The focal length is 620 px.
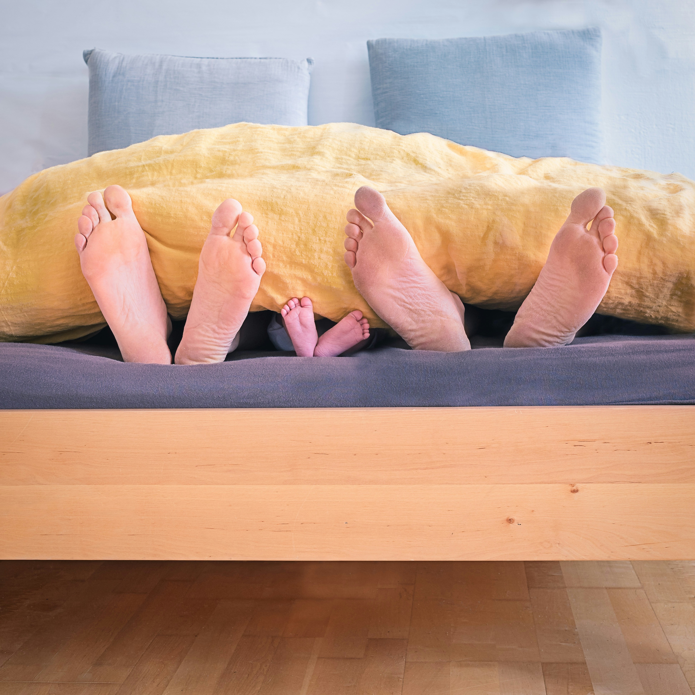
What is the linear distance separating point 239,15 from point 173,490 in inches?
82.1

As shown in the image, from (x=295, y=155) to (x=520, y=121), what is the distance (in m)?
1.04

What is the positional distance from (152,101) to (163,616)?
1.54 m

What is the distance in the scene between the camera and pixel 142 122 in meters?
1.92

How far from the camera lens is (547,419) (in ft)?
2.35

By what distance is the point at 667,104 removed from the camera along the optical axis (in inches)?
86.9

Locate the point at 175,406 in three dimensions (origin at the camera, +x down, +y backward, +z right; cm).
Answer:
(7, -78, -22)

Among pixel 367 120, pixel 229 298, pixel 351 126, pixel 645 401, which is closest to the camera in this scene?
pixel 645 401

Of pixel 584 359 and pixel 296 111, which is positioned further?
pixel 296 111

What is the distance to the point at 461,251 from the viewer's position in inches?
35.5

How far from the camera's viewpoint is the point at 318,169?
107cm

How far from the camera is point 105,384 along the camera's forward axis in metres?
0.79

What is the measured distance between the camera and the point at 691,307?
0.93 m

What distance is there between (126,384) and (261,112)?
1.41 metres

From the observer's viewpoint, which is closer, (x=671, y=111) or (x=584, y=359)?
(x=584, y=359)

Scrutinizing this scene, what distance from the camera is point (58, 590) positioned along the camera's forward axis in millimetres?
1124

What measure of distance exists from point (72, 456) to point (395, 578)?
639mm

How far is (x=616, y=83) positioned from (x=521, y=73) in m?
0.54

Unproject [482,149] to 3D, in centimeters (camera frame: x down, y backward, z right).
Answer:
(-45, -142, 31)

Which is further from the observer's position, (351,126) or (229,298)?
(351,126)

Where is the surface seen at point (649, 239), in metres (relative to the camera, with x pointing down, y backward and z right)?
(-0.15, -0.88, 0.43)

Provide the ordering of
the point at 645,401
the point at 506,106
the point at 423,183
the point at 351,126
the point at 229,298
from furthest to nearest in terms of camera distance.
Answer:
the point at 506,106
the point at 351,126
the point at 423,183
the point at 229,298
the point at 645,401

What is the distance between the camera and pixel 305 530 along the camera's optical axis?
0.74 meters
